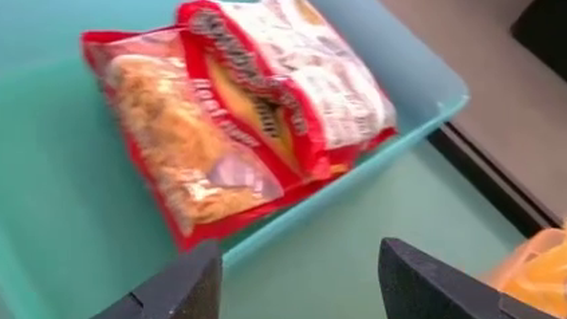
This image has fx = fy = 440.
If you stretched a string from the surface at column 74, row 140 straight to the teal bin seen at column 413, row 109, how long would it be? In millimeters, please. Roughly is fine.
210 mm
Distance from the surface at column 207, row 177 to the surface at column 166, row 102? In millimeters, please. Roughly is fine.
45 mm
I wonder if the surface at column 188, row 245 is further away from the camera than the teal bin seen at column 413, row 109.
No
Of the surface at column 264, row 182 and the surface at column 28, row 39, which sits deeper in the scene?
The surface at column 28, row 39
